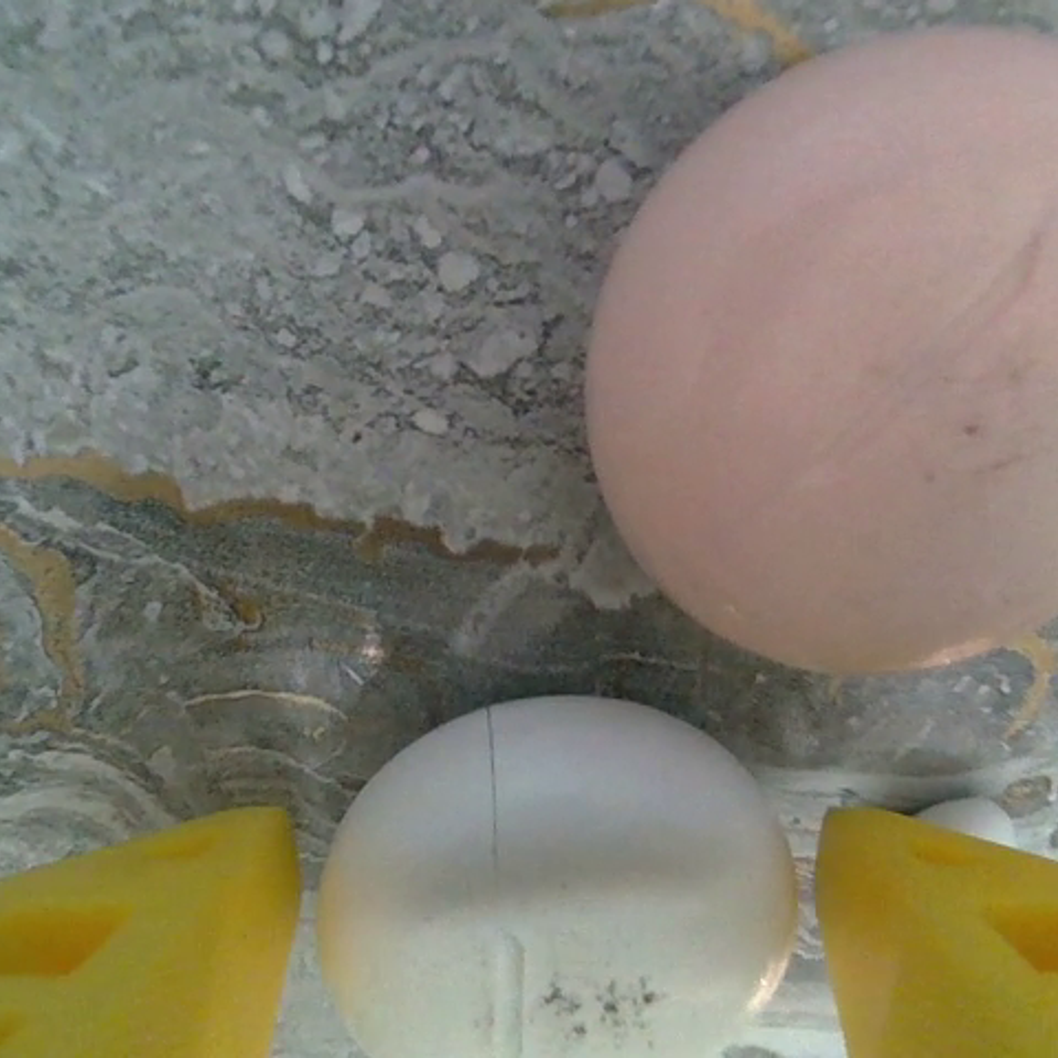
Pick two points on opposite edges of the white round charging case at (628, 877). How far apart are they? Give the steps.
Real span ≈ 4.4 cm
Edges: (322, 877), (794, 877)
Apparent span = 794 - 322 = 472 px
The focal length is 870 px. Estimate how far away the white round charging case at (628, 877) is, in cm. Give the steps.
Depth = focal length × real span / apparent span = 870 × 4.4 / 472 = 8.1 cm
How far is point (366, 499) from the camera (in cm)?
8.1
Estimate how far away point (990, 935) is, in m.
0.06
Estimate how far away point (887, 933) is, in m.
0.07
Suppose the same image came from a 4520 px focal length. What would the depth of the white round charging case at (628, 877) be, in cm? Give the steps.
Depth = focal length × real span / apparent span = 4520 × 4.4 / 472 = 42.1 cm
